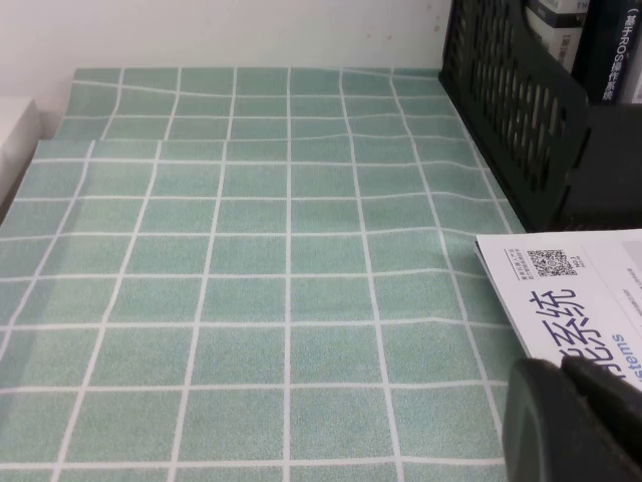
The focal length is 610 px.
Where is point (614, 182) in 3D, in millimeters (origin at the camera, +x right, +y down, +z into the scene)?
(170, -38, 359)

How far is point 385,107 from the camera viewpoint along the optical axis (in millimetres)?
538

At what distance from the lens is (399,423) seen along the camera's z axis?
0.937ft

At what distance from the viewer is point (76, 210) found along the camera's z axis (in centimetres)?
40.9

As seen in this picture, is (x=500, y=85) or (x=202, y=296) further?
(x=500, y=85)

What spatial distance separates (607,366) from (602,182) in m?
0.121

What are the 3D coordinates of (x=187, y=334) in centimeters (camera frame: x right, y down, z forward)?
(-7.3, 4.7, 32.6)

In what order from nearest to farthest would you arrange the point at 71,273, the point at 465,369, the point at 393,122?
the point at 465,369 → the point at 71,273 → the point at 393,122

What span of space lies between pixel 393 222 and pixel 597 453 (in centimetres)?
32.9

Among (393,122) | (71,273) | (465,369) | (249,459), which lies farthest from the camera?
(393,122)

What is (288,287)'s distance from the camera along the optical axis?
35.5cm

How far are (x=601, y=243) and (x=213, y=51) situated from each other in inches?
14.82

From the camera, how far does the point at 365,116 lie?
0.523 meters

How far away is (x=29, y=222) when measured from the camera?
1.302 ft

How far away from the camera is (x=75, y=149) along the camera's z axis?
467 millimetres

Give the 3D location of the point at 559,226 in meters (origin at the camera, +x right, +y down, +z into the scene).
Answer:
(0.145, -0.013, 0.378)

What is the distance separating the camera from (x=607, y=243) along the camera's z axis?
35.9 centimetres

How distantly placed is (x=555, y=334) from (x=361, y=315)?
0.100 meters

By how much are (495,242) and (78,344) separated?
236 millimetres

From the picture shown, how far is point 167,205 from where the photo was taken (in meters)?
0.415

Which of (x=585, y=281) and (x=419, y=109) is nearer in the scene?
(x=585, y=281)

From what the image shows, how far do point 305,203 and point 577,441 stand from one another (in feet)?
1.135

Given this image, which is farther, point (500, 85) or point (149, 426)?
point (500, 85)
